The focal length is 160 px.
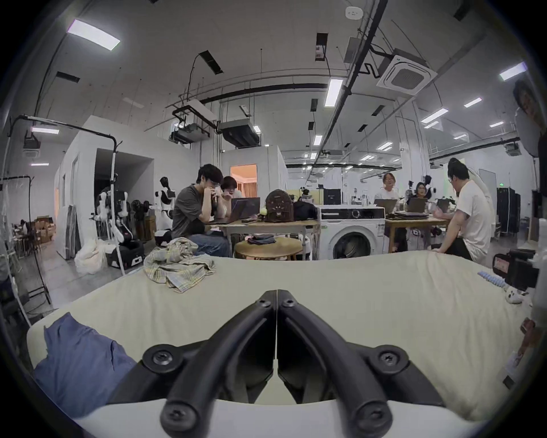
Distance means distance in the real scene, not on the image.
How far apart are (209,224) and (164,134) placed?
5448 millimetres

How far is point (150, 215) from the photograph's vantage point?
12.108ft

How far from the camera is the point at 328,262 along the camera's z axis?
2.747 feet

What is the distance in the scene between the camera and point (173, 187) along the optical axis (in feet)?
14.880

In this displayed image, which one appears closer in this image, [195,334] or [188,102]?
[195,334]

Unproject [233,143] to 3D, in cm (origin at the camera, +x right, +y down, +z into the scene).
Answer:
(-147.3, -278.4, 540.5)

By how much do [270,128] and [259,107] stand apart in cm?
136.3

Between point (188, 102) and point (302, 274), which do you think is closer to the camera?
point (302, 274)

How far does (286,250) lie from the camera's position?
60.95 inches

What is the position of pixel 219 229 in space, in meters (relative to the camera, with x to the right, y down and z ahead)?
(-0.548, 0.098, 1.588)

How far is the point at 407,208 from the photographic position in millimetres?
1417

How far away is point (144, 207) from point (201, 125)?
3.578 meters

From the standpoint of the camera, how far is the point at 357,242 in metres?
1.277

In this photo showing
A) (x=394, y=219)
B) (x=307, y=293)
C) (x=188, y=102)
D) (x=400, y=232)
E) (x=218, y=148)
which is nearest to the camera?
(x=307, y=293)

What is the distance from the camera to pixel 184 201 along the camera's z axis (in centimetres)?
128.2

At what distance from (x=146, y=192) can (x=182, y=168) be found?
1606 mm

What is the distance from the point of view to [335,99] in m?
3.103

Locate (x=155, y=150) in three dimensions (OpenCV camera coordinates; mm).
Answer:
(-3485, -2027, 3706)

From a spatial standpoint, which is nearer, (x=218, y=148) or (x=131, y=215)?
(x=131, y=215)

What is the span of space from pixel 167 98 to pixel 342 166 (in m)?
7.888

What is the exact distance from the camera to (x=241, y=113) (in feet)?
19.074

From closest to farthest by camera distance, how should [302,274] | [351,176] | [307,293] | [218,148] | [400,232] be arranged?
[307,293]
[302,274]
[400,232]
[218,148]
[351,176]

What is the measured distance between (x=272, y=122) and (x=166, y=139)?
4457 millimetres
